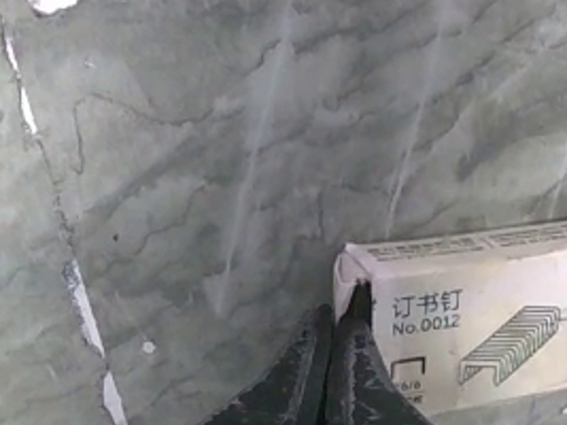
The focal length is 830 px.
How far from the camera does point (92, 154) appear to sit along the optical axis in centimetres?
13.8

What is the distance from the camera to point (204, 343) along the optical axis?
0.503ft

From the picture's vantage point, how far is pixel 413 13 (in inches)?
5.73

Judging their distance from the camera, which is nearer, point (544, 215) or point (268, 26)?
point (268, 26)

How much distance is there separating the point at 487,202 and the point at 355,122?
3.3 cm

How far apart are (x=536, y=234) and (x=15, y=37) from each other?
9.9cm

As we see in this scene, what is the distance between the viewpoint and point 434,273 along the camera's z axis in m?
0.143

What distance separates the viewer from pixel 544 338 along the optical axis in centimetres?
15.4

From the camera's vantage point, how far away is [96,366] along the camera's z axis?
0.149 metres

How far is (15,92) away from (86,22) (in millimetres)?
15

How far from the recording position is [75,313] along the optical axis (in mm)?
145

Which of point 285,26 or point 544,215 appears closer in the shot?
point 285,26

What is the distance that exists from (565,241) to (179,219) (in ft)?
0.236

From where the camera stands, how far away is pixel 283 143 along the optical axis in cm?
14.6

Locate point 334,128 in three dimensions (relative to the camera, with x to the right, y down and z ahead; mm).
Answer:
(9, -15, 148)

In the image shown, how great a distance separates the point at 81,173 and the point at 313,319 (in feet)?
0.147

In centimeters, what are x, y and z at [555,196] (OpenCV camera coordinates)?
(5.5, -0.3, 16.4)

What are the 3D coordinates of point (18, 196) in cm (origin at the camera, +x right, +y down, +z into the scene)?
(-4.2, -0.2, 13.7)

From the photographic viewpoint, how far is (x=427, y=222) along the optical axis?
0.158m

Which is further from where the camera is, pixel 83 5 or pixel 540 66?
pixel 540 66
